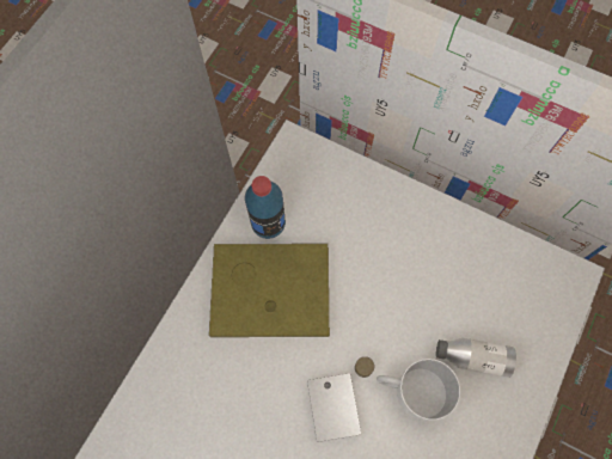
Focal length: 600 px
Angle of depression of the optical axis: 70°
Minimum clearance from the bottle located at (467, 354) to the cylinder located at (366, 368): 10.3 cm
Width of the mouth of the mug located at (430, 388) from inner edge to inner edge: 8.7 cm
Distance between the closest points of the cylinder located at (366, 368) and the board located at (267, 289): 6.1 cm
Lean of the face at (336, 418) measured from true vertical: 90°
